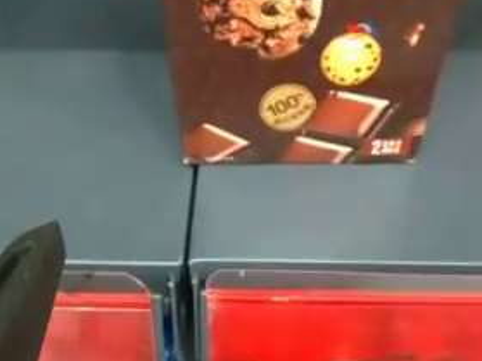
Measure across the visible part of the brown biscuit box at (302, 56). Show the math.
Real span ~ 8.9 cm
Edge pixels: (170, 56), (444, 56)
Span in pixels = 444 - 170 = 274 px
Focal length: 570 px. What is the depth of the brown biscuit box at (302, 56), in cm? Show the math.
Distance from the camera = focal length * real span / span in pixels = 570 * 8.9 / 274 = 18.5 cm
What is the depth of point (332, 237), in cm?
19.7
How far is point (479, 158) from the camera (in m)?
0.221
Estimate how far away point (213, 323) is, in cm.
19.0
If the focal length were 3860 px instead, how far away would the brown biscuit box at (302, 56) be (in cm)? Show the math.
Distance from the camera = focal length * real span / span in pixels = 3860 * 8.9 / 274 = 125.4 cm
